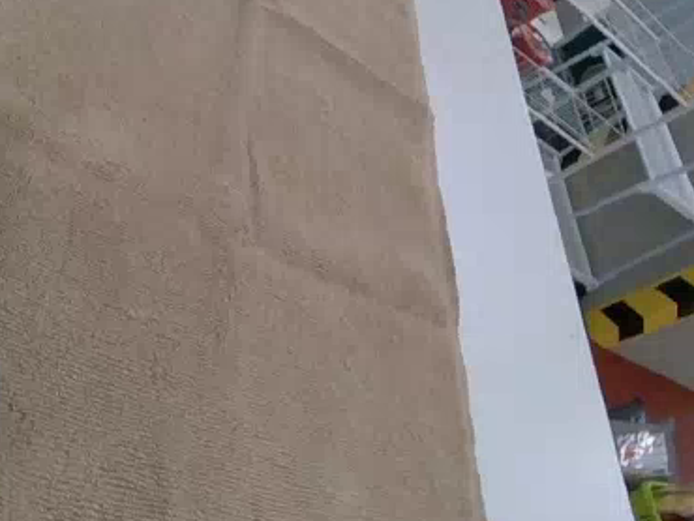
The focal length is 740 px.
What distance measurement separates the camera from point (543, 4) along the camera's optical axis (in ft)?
5.64

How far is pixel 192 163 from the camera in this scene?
0.36m

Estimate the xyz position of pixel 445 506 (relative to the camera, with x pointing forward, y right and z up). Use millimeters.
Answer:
(394, 48, -124)

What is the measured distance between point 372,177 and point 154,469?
0.25 metres

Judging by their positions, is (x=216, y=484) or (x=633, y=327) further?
(x=633, y=327)

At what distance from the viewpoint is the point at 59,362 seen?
10.73 inches

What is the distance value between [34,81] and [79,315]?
0.372ft

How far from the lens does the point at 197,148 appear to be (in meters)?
0.37

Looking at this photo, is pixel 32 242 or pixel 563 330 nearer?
pixel 32 242

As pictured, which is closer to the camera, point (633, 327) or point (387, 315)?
point (387, 315)

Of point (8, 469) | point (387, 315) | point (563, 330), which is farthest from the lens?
point (563, 330)

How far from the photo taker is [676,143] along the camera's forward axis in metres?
2.38

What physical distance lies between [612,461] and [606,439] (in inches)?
0.59

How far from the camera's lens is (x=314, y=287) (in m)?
0.39

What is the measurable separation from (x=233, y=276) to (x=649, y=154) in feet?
6.46

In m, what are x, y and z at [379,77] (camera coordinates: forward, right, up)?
(0.540, 0.024, 0.136)

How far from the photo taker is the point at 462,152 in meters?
0.58

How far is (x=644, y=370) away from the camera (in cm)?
261.7

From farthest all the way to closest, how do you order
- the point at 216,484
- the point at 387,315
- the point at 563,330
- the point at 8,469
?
the point at 563,330
the point at 387,315
the point at 216,484
the point at 8,469

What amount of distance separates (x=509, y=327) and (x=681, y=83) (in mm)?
2242

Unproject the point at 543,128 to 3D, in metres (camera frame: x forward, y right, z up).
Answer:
(2.536, 0.658, 0.453)

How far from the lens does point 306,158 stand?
0.44m

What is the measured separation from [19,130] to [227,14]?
0.18 m
